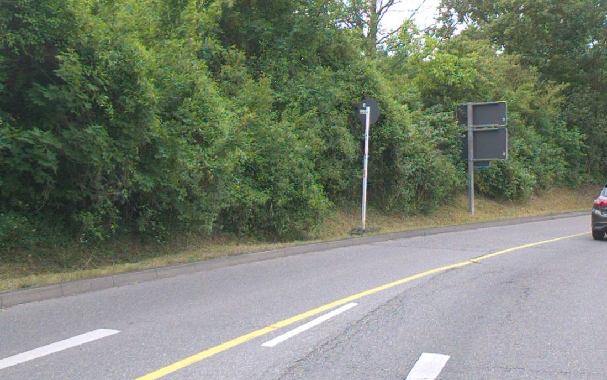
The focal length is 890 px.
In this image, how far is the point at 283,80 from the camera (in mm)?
21226

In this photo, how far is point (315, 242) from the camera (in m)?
17.8

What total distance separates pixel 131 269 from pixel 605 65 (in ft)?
111

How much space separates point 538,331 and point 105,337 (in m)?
4.28

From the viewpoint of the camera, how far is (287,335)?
8.64m

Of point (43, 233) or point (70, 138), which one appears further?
point (43, 233)

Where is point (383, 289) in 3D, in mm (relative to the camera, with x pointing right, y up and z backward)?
(1062, -1263, -11895)

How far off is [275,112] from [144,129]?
244 inches

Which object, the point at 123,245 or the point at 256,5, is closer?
the point at 123,245

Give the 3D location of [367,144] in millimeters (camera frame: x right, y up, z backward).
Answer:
(1528, 1036, -21130)

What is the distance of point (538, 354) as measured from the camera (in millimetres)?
7867

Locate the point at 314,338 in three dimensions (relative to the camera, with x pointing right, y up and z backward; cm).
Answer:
(11, -133, -842)

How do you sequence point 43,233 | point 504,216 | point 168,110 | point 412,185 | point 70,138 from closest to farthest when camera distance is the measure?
point 70,138 < point 43,233 < point 168,110 < point 412,185 < point 504,216

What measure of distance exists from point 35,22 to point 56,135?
187cm

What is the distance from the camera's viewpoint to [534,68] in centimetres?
3791

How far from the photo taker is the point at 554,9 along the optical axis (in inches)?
1747

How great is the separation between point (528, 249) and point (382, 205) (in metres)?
7.44

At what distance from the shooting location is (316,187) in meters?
19.0

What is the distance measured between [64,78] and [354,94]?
1232 cm

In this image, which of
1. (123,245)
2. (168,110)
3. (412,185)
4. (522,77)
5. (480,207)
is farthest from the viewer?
(522,77)

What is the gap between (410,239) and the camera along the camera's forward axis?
20503mm

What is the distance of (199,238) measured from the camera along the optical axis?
1689cm
